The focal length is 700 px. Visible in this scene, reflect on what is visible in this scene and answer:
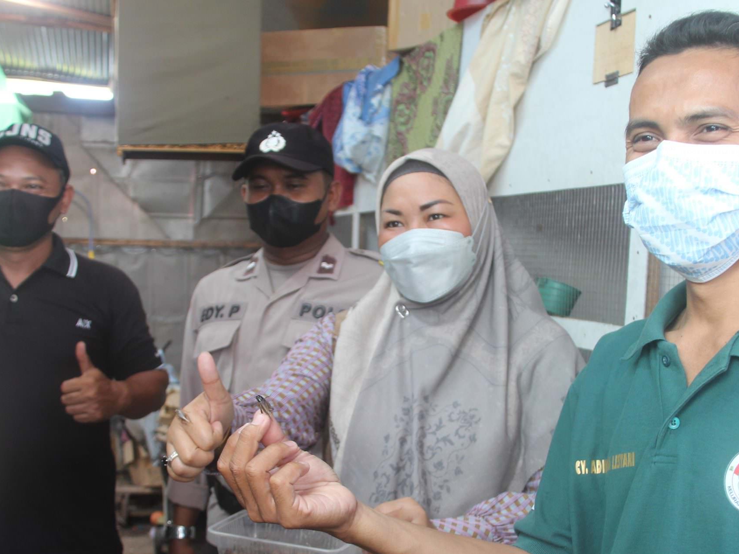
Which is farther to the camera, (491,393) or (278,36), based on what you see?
(278,36)

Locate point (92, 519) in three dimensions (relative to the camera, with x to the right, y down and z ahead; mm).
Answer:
(-853, 747, 2170)

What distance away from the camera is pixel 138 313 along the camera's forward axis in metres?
2.38

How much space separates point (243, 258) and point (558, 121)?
1258 mm

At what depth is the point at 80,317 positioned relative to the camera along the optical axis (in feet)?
7.29

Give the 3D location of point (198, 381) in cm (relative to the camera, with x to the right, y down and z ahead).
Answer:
(-59, 36, 242)

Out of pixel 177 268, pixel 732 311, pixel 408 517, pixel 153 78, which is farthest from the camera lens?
pixel 177 268

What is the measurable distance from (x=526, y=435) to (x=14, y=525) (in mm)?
1509

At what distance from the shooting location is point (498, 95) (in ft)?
8.46

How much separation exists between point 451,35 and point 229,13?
2.05 m

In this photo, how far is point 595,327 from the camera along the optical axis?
2.17 metres

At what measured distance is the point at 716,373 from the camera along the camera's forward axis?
2.87 feet

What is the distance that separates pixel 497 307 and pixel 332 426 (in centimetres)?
48

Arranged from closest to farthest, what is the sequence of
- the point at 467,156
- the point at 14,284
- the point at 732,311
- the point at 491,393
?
the point at 732,311 < the point at 491,393 < the point at 14,284 < the point at 467,156

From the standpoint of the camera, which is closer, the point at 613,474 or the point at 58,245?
the point at 613,474

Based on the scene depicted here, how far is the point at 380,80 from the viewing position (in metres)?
3.78

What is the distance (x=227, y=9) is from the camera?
14.9 feet

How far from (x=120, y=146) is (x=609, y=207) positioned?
3.53 m

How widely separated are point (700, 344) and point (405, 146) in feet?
8.83

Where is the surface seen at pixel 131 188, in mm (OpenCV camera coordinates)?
(-2414, -900, 7125)

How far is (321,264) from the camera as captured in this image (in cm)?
244

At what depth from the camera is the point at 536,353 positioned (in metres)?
1.54

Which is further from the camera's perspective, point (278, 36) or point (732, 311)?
point (278, 36)
